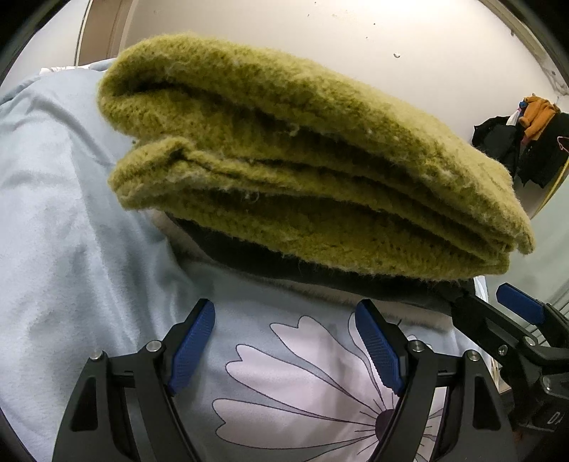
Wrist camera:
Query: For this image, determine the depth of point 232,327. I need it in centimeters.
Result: Approximately 9.8 centimeters.
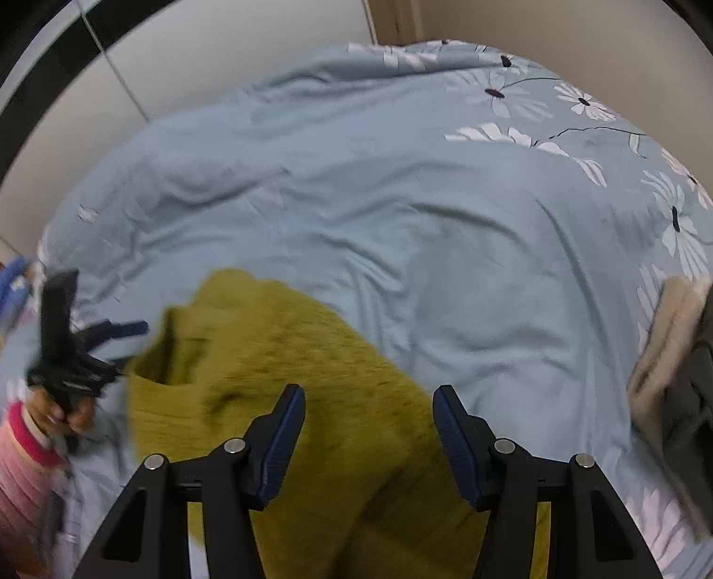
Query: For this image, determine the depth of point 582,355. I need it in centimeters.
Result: Approximately 14.4 centimeters.
